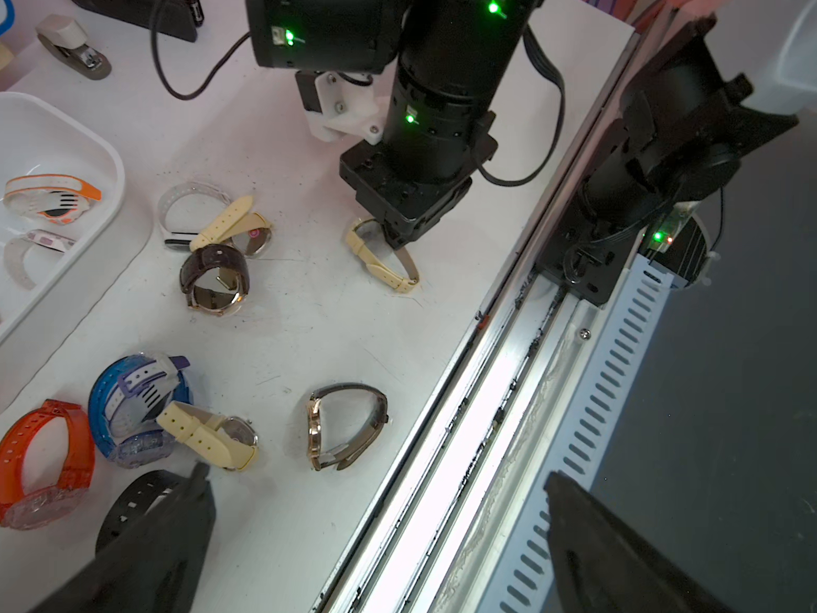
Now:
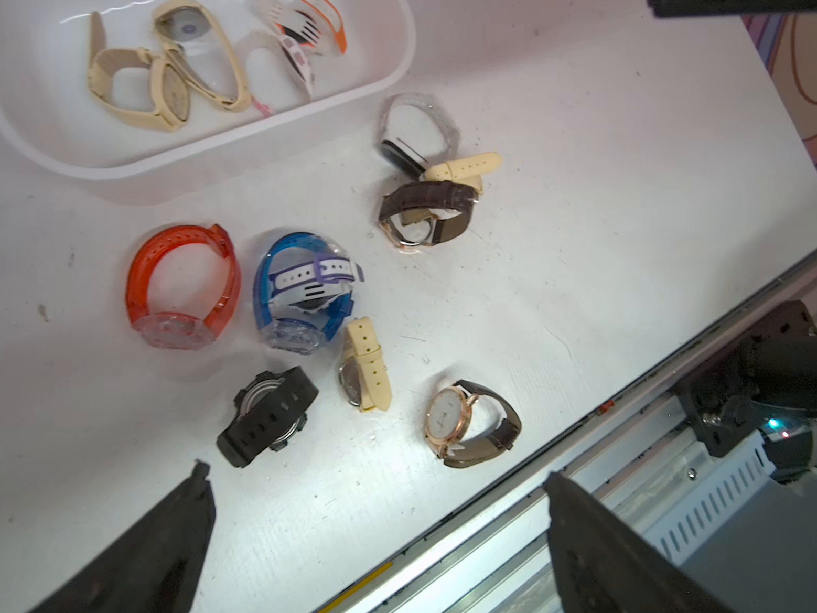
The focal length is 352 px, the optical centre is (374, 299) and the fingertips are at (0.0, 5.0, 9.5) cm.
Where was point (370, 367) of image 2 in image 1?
[193, 440]
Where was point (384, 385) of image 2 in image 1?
[215, 446]
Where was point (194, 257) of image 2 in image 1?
[53, 432]
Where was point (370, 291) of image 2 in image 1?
[213, 365]
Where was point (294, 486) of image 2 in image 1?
[215, 568]
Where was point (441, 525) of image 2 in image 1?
[370, 521]
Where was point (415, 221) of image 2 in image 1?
[217, 287]
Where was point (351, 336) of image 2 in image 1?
[164, 425]
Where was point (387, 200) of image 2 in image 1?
[182, 286]
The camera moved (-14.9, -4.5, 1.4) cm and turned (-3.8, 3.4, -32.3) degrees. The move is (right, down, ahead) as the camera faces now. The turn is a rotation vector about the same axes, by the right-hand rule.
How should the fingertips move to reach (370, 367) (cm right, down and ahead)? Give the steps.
Same point in image 1: (193, 440)
Lens distortion: small
Corrected for the turn = (193, 440) rotated by (3.8, -3.4, 32.3) degrees = (127, 294)
Shift in x = 127 - 370 = -243 px
Pixels from centre = 127 - 374 = -247 px
Depth = (focal length * move right - pixels from centre * move ahead) / shift = (352 * (-14.9) - (-247) * 1.4) / (-243) = (-5244.8 - (-345.8)) / (-243) = -4899 / (-243) = 20.2 cm
Right of the camera ≈ -0.2 cm
Down from the camera ≈ 3.6 cm
Offset = (right, down, depth) - fingertips = (-0.2, 3.6, 20.2) - (0.0, 5.0, 9.5) = (-0.2, -1.4, 10.7) cm
Between the fingers? no
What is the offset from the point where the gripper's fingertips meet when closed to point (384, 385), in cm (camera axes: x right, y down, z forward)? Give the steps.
Same point in image 1: (215, 446)
Lens distortion: small
Corrected for the turn = (215, 446) rotated by (3.8, -3.4, 32.3) degrees = (144, 311)
Shift in x = 144 - 384 = -240 px
Pixels from centre = 144 - 374 = -230 px
Depth = (focal length * move right - pixels from centre * move ahead) / shift = (352 * (-14.9) - (-230) * 1.4) / (-240) = (-5244.8 - (-322)) / (-240) = -4922.8 / (-240) = 20.5 cm
Right of the camera ≈ 0.6 cm
Down from the camera ≈ 4.7 cm
Offset = (right, down, depth) - fingertips = (0.6, 4.7, 20.5) - (0.0, 5.0, 9.5) = (0.6, -0.3, 11.0) cm
Between the fingers? no
